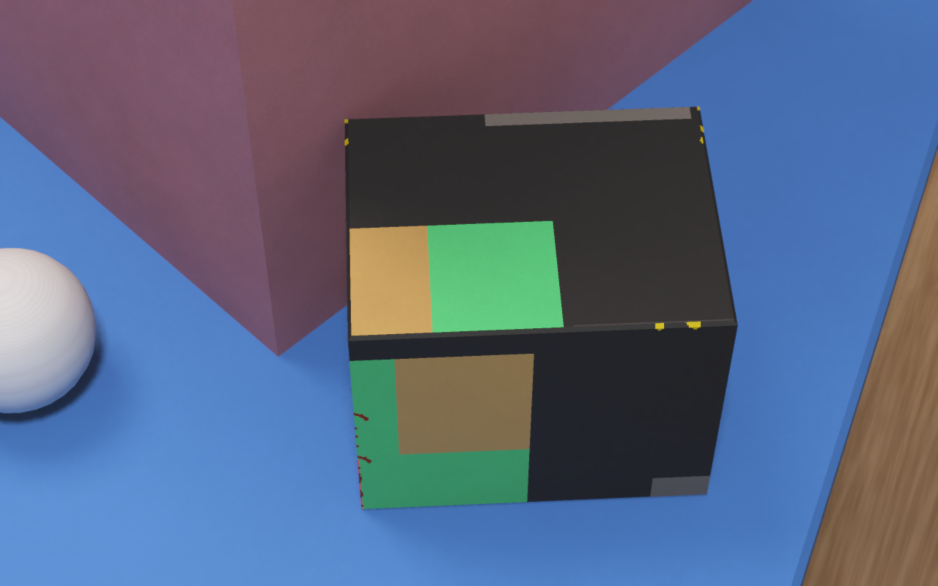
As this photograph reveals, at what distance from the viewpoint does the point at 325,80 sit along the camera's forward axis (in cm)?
42.6

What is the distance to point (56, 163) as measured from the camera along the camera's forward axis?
0.520 metres

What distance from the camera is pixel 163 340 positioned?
483 mm

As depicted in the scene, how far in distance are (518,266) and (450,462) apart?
54mm

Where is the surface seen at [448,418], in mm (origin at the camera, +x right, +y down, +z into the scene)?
(-4, 28, 424)

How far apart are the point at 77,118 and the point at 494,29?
11.1cm

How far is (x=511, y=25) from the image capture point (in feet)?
1.542

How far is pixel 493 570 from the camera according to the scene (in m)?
0.442

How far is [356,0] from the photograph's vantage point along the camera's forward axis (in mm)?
417

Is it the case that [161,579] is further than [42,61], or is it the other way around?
[42,61]

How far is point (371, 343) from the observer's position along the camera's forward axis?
40.1cm

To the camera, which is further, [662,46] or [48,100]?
[662,46]

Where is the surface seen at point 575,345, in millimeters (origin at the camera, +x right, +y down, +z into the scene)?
(23, 11, 405)

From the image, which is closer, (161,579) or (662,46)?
(161,579)

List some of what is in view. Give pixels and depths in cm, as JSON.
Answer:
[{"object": "box", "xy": [535, 306], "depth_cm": 40.4}]

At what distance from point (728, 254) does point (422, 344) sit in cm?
12.8

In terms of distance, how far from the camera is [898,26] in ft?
1.821

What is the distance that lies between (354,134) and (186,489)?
0.095 metres
